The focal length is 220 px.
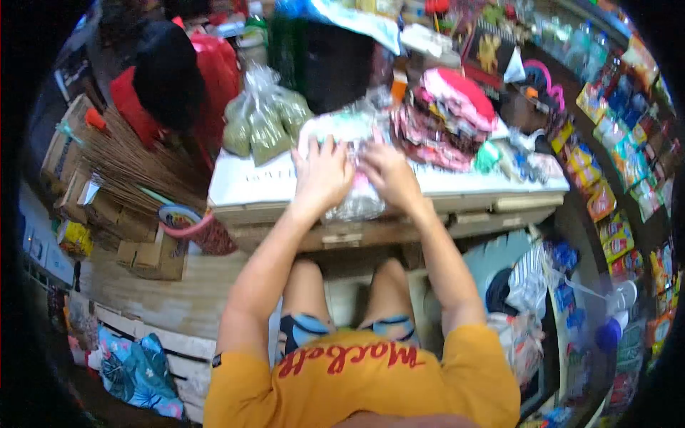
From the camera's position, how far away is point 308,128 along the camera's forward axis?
15.55 inches

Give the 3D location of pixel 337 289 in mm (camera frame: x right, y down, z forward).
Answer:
(-82, 364, 994)

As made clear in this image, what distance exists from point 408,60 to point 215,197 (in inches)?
20.90

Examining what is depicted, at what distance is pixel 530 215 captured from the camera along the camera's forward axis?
52.9 centimetres

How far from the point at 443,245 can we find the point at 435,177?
148 millimetres

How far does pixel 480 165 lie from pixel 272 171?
43.7 cm

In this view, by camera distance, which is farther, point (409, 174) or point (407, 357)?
point (409, 174)

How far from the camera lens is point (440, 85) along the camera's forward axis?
31.7 cm

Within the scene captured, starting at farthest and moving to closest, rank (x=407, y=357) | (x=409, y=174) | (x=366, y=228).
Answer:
(x=366, y=228) > (x=409, y=174) > (x=407, y=357)

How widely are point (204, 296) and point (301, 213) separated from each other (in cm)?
82.7

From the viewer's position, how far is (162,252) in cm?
76.9

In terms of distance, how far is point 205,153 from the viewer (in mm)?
630

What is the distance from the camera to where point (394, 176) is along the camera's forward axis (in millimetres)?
326

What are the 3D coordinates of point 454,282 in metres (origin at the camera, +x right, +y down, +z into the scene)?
(0.162, 0.114, 0.319)

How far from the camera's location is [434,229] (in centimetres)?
33.3

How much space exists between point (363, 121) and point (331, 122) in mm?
67

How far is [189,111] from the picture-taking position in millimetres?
590

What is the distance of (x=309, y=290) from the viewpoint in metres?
0.54

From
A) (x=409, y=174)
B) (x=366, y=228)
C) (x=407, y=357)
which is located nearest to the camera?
(x=407, y=357)

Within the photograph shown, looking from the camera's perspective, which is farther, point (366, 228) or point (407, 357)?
point (366, 228)

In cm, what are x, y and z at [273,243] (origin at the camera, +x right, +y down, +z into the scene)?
(-11.5, 4.4, 29.4)

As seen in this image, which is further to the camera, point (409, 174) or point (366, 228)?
point (366, 228)

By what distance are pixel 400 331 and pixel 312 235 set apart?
33.1 centimetres
